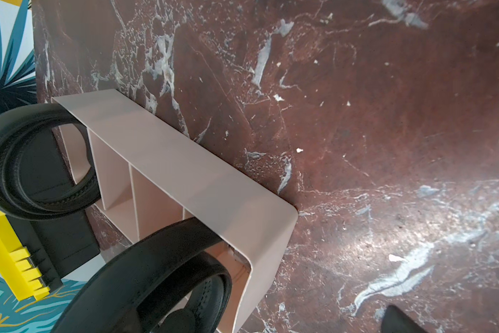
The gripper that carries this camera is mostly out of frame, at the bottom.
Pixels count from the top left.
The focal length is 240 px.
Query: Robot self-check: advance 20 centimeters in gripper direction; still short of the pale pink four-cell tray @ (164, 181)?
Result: no
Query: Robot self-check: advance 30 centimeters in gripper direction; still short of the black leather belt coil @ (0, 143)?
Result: no
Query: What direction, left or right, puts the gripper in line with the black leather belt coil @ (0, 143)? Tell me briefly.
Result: Easy: left.
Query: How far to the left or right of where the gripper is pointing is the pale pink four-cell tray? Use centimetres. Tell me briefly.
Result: 7.9 centimeters left, roughly.
